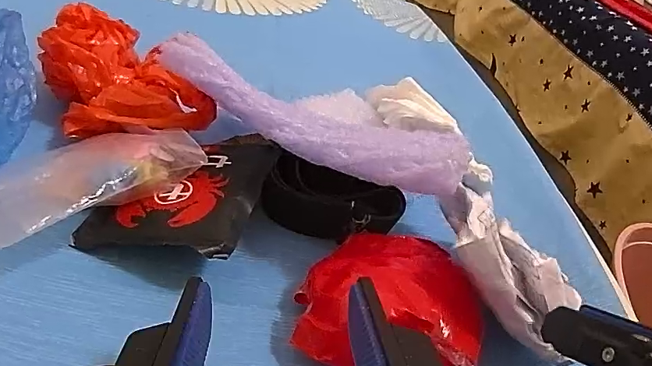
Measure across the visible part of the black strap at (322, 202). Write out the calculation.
Actual size ≈ 6.3 cm
Endpoints: (264, 183), (394, 226)
Size in pixels = √((394 - 264)² + (226 - 183)²) = 137 px
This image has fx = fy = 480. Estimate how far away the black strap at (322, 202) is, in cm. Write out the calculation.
Distance = focal length · actual size / size in pixels = 480 · 6.3 / 137 = 22.1 cm
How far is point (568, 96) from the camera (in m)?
0.591
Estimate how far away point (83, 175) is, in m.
0.185
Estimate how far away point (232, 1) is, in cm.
46.2
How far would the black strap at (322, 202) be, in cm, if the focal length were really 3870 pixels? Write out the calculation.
Distance = focal length · actual size / size in pixels = 3870 · 6.3 / 137 = 178.0 cm
